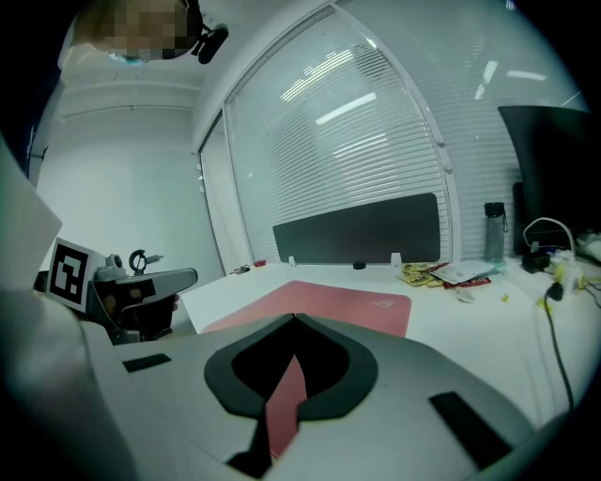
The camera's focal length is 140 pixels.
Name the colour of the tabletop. White
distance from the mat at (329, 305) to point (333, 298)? approx. 1.5 in
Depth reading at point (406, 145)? approx. 15.2 in
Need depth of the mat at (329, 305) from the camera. approx. 14.4 in
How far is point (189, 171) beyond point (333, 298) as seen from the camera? approx. 43.6 in
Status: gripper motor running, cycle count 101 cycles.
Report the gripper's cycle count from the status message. 101 cycles
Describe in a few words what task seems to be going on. Possibly handling items on a desk
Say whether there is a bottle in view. Yes, there is
